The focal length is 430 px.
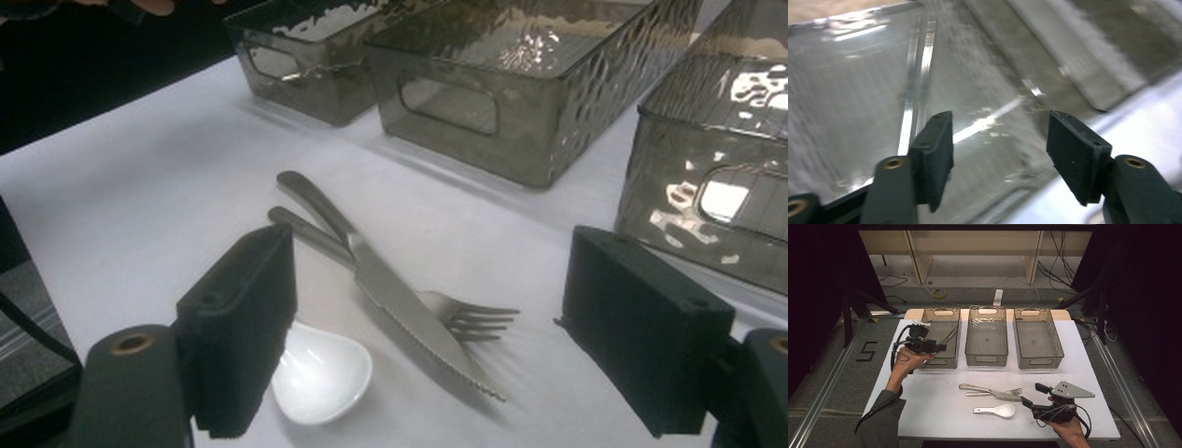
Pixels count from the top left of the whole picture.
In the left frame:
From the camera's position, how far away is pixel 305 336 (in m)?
0.219

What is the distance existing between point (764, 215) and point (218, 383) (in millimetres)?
219

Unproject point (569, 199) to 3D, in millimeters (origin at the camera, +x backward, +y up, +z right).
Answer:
(-267, 15, 110)

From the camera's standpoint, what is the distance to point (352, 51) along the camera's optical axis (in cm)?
34.5

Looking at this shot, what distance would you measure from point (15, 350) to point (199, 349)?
4.631 feet

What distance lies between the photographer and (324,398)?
19.6 centimetres

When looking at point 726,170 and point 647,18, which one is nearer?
point 726,170

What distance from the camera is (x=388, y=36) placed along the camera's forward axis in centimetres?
32.3

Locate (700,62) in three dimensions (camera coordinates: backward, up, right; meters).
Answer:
(-0.254, 0.097, 0.184)

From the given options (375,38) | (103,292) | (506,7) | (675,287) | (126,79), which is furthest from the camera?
(126,79)

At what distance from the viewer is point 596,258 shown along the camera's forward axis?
87 mm

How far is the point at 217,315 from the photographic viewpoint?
0.065 m

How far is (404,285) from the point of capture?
8.97 inches

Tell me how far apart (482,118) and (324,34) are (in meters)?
0.307

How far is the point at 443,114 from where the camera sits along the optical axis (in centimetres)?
29.2

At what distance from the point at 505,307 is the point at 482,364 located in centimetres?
3.4

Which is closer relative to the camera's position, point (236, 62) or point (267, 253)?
point (267, 253)
